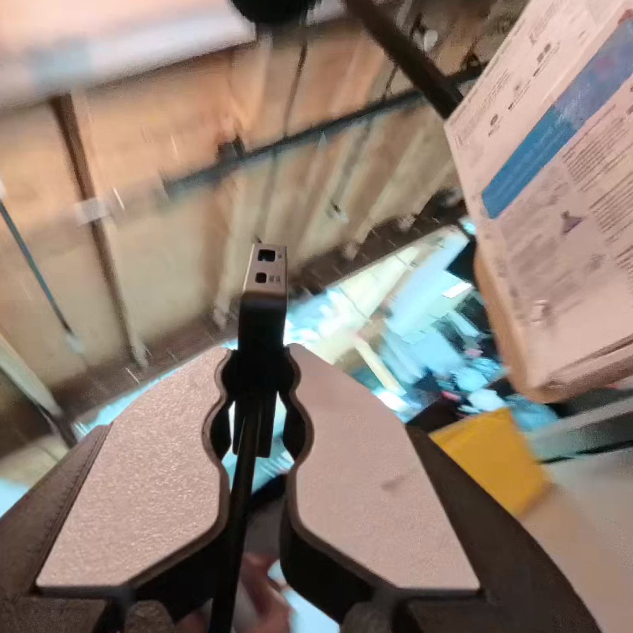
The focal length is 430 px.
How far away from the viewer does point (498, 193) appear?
0.60 metres

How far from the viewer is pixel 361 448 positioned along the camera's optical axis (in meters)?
0.09

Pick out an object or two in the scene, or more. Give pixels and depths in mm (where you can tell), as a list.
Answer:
- switch [263,293]: 121 mm
- printed sheet [611,177]: 468 mm
- rod [398,43]: 1033 mm
- yellow bin [488,454]: 518 mm
- thin black cable [239,504]

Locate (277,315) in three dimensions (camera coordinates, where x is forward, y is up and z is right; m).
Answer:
(0.120, -0.001, -0.012)

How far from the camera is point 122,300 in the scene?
13.543ft

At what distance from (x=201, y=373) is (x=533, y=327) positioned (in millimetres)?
498

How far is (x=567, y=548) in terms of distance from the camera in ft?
1.22

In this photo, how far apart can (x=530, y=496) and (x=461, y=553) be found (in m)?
0.53

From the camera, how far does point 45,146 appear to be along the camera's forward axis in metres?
2.76

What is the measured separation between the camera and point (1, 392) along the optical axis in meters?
4.33

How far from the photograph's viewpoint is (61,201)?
313.4 centimetres

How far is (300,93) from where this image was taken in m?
4.01

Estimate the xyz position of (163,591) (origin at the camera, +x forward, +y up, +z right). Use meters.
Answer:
(0.058, -0.043, -0.024)

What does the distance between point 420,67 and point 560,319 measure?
725mm
